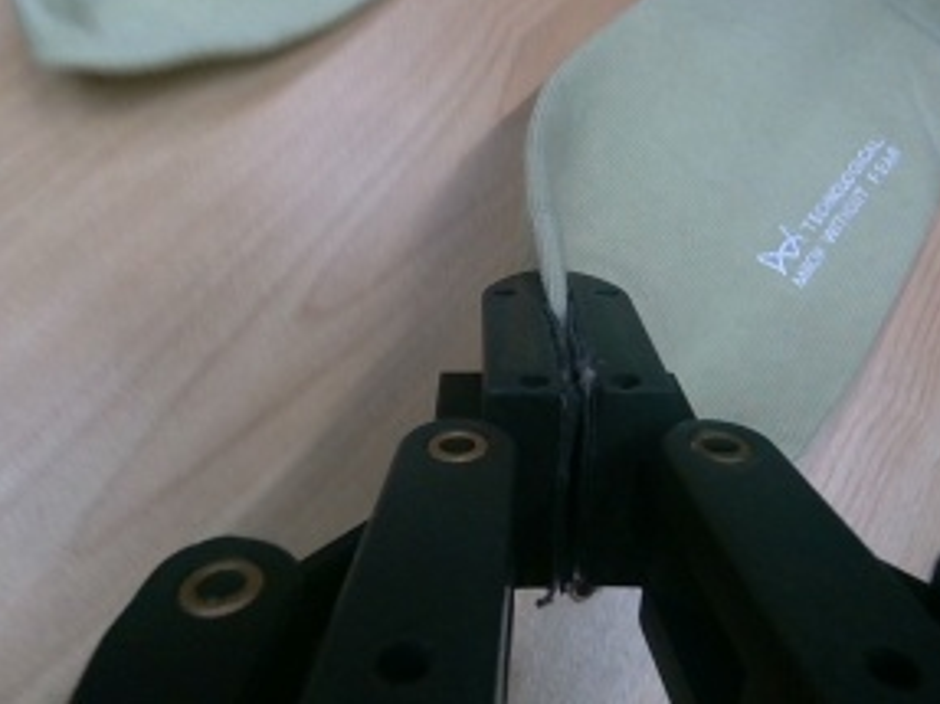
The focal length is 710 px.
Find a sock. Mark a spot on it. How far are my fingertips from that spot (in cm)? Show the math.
Where the fingertips would meet: pixel (542, 358), depth ≈ 11.4 cm
Sock: pixel (758, 122), depth ≈ 13.9 cm
Ahead = object depth - fingertip depth = 13.9 - 11.4 = 2.5 cm
Right of the fingertips ≈ 4.5 cm
Down from the fingertips ≈ -4.5 cm
Distance = sqrt(ahead^2 + right^2 + down^2) = sqrt(2.5^2 + 4.5^2 + (-4.5)^2) = 6.8 cm
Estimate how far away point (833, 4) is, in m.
0.16
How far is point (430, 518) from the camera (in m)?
0.06
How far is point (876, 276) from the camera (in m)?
0.13
